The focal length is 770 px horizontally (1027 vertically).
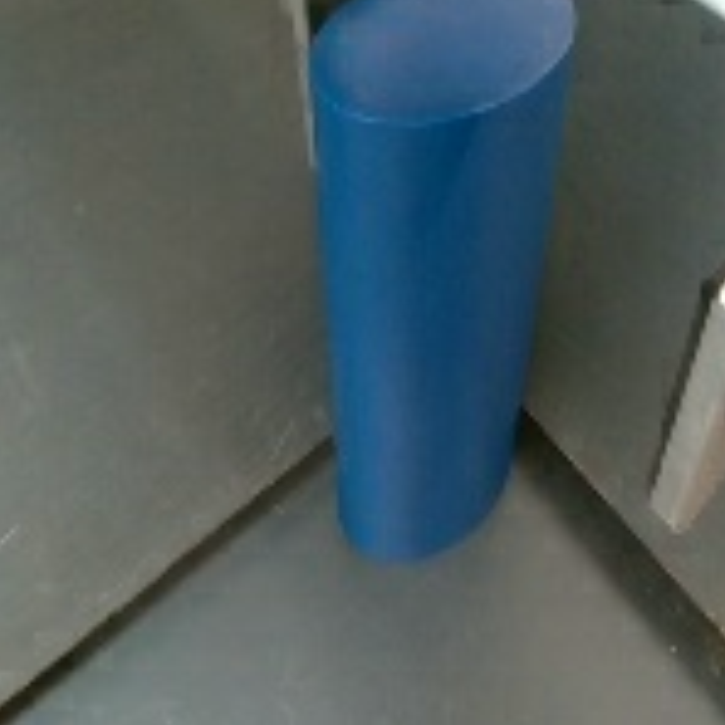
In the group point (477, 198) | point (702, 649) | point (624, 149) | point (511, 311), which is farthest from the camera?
point (624, 149)

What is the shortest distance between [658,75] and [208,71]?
115 millimetres

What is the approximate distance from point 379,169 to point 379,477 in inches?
2.65

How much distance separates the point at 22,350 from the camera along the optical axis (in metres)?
0.178

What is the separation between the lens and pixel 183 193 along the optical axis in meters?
0.193

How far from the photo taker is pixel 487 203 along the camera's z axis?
13.6cm

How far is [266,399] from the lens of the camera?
0.202 m

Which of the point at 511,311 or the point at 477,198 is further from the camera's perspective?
the point at 511,311

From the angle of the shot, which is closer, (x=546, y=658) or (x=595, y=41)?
(x=546, y=658)

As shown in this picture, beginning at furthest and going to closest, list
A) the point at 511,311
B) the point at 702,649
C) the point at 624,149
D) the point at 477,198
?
the point at 624,149 > the point at 702,649 > the point at 511,311 > the point at 477,198

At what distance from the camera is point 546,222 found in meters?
0.158

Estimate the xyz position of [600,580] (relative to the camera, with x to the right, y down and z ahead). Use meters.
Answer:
(0.062, 0.043, 0.193)

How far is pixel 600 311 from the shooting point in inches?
7.88

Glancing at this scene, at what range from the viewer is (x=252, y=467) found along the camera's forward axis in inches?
7.90

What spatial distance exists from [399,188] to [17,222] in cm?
9.3

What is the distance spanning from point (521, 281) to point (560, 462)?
0.070 m

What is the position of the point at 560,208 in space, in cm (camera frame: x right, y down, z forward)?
(5.5, -3.2, 21.1)

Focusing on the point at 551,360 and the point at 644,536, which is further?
the point at 551,360

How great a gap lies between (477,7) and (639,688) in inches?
4.83

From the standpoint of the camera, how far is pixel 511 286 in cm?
15.4

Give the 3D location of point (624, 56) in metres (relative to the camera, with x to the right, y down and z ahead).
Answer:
(0.071, -0.062, 0.206)

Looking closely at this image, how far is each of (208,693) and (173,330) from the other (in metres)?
0.065

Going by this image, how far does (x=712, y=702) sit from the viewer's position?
0.174 meters
